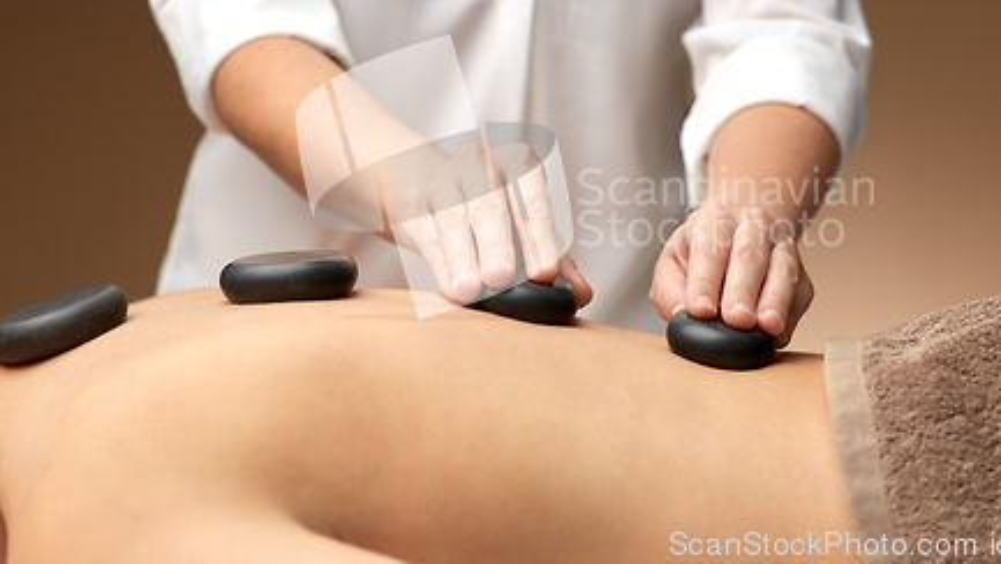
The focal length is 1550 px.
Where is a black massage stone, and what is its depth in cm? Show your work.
Location: (290, 278)
Endpoints: (220, 283), (357, 273)
Size in the image = √((357 - 220)² + (283 - 273)²) = 137 px
True size ≈ 7.5 cm
Depth = focal length · true size / size in the image = 1550 · 7.5 / 137 = 84.9 cm
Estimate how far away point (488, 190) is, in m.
0.944
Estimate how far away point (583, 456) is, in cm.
77.2
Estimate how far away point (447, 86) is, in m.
1.145
